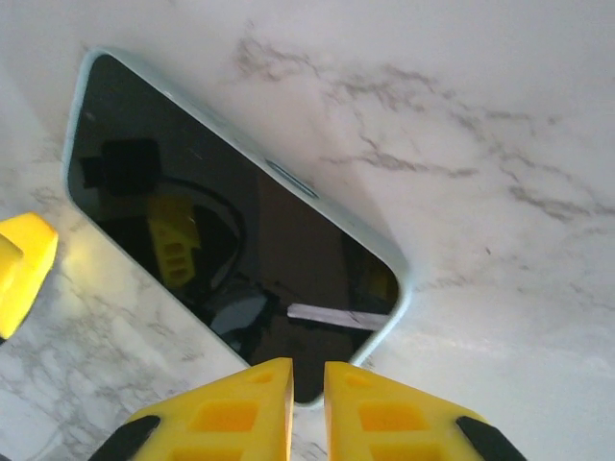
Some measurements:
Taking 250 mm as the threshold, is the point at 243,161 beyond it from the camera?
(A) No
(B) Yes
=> A
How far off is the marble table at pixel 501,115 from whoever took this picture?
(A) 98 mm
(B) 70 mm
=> A
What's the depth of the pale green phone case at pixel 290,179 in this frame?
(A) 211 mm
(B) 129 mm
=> B
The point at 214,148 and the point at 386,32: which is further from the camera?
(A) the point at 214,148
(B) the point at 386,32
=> A
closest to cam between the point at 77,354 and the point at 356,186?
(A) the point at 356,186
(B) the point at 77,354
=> A
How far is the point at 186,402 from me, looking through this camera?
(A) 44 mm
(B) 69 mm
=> B
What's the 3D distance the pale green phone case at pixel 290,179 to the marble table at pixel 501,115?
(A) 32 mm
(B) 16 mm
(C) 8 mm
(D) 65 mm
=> D
